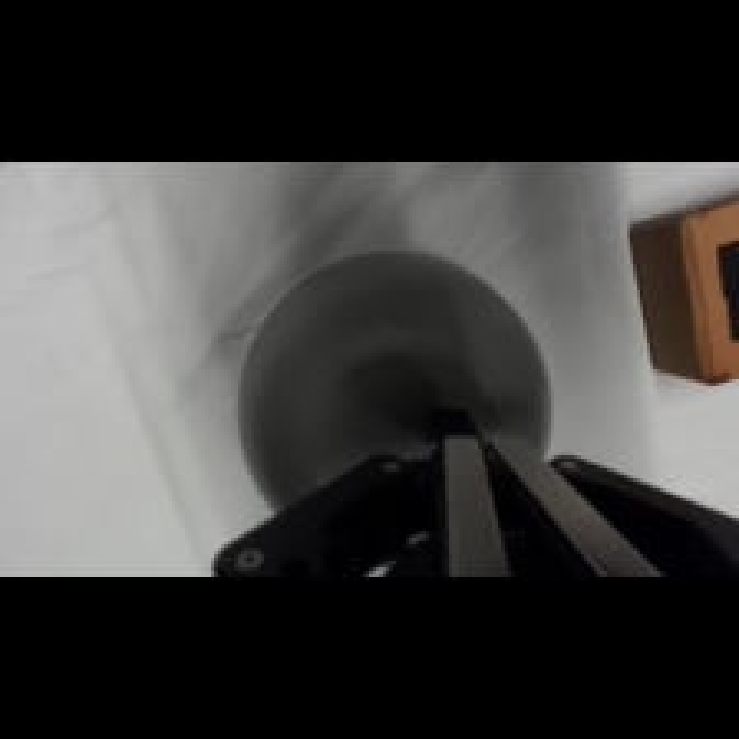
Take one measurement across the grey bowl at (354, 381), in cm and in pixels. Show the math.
Real span: about 15.5 cm
Edges: (239, 399), (532, 337)
Span in the image = sqrt((532 - 239)^2 + (399 - 337)^2) = 299 px
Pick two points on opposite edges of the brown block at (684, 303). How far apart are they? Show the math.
Real span: about 8.7 cm
Edges: (684, 212), (684, 377)
Span in the image = 377 - 212 = 165 px
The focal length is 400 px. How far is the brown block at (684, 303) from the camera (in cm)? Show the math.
Depth = focal length * real span / span in the image = 400 * 8.7 / 165 = 21.1 cm
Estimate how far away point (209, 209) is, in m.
0.21
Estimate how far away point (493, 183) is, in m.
0.22
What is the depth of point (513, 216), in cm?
22.0
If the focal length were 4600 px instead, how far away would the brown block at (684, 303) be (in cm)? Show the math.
Depth = focal length * real span / span in the image = 4600 * 8.7 / 165 = 242.5 cm
